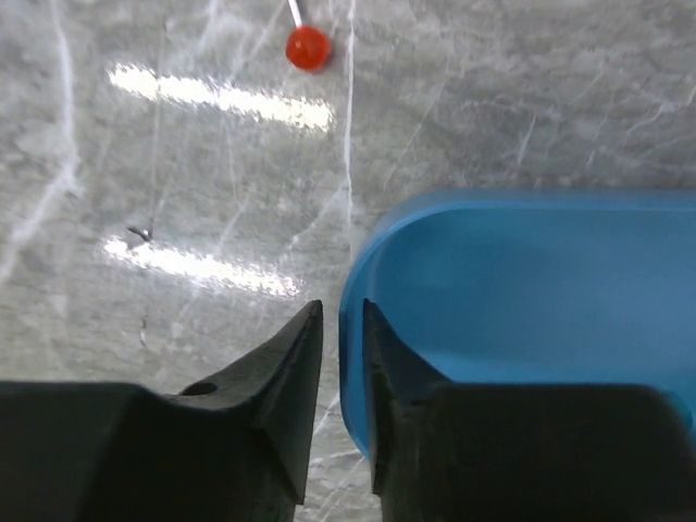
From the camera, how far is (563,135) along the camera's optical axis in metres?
0.153

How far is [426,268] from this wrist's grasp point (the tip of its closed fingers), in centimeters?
3.7

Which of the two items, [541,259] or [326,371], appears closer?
[541,259]

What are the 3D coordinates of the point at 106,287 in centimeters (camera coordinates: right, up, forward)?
(-10.8, -1.3, 18.3)

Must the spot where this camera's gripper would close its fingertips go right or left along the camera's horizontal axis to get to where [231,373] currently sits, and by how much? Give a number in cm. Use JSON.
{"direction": "left", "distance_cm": 2.0}

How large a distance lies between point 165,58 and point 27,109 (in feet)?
0.198

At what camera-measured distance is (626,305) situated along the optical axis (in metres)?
0.161

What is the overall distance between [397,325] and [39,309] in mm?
159

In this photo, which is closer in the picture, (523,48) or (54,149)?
(523,48)

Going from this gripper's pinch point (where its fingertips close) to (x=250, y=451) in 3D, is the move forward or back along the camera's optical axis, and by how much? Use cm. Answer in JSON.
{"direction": "back", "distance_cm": 8.8}

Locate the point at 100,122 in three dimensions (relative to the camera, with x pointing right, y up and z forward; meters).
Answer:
(-0.099, 0.053, 0.164)

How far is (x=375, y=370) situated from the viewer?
91 mm

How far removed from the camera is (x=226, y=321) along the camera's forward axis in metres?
0.183

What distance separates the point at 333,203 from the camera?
0.166m

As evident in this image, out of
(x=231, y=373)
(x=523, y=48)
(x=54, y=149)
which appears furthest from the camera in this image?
(x=54, y=149)

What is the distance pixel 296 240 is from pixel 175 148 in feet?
0.192

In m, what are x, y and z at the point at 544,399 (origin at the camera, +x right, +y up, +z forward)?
(0.015, -0.011, 0.033)

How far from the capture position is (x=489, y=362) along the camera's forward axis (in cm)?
17.3

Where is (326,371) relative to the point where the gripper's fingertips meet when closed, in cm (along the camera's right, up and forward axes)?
(-0.7, -3.1, 3.8)

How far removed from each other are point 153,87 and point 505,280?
0.150m

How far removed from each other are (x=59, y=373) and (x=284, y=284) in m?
0.119

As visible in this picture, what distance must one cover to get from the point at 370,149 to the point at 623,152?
9.2 centimetres

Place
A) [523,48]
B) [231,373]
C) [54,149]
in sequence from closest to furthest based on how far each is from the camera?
[231,373]
[523,48]
[54,149]

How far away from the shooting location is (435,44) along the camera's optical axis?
148 mm

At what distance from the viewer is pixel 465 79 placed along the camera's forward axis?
0.493 ft

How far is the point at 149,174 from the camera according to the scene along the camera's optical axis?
6.61 inches
